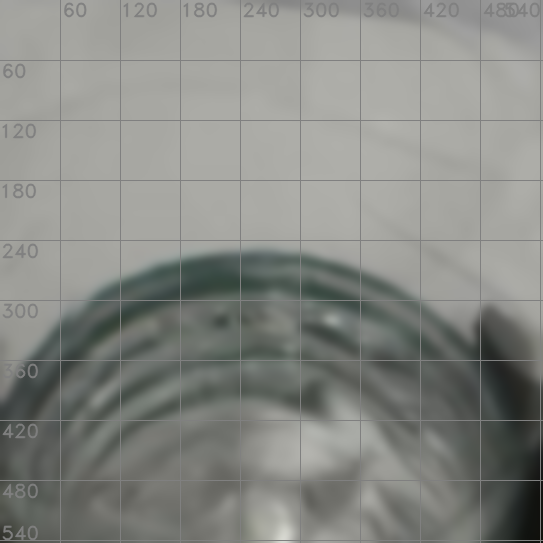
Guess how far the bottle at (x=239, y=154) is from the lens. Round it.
About 0.29 meters.

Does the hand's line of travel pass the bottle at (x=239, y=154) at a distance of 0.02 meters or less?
nope

